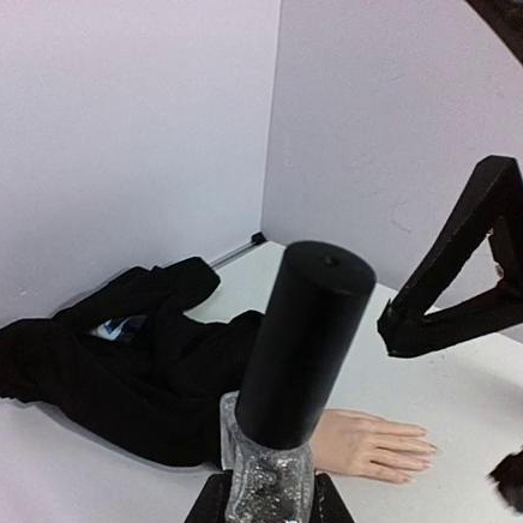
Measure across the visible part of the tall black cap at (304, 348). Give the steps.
True span ≈ 1.5 cm
Edges: (260, 330), (342, 363)
Apparent span = √((342 - 260)² + (363 - 330)²) = 88 px
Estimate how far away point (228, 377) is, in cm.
47.2
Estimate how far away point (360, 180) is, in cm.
73.1
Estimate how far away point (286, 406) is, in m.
0.067
